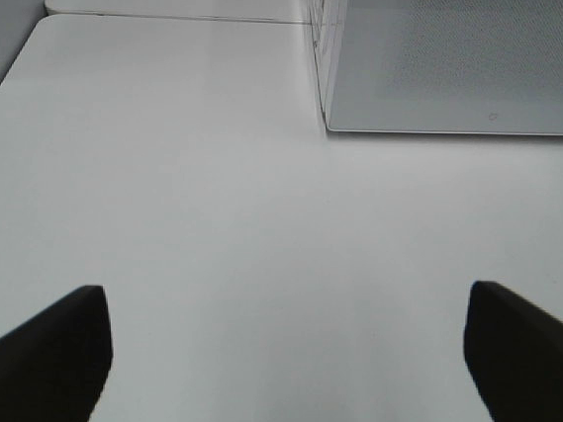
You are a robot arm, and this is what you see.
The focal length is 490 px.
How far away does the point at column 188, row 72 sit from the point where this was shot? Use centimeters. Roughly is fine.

Around 61 cm

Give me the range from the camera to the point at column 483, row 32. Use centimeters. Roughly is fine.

Around 43 cm

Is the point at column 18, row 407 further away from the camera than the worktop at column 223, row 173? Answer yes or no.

No

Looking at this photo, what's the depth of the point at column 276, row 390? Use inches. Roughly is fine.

Around 14 in

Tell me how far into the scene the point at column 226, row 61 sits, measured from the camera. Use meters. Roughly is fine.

Around 0.62 m

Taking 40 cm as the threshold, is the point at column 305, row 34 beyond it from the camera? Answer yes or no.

Yes

